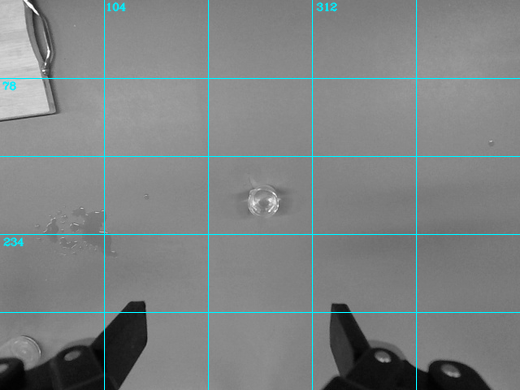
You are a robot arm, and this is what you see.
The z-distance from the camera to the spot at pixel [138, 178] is 557mm.
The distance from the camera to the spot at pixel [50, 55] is 517mm.
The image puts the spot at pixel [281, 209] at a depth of 558mm.
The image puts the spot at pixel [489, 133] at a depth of 517mm.
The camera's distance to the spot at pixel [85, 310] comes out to 615mm.
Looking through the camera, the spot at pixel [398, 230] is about 556mm away.
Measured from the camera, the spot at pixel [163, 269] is 590mm away.
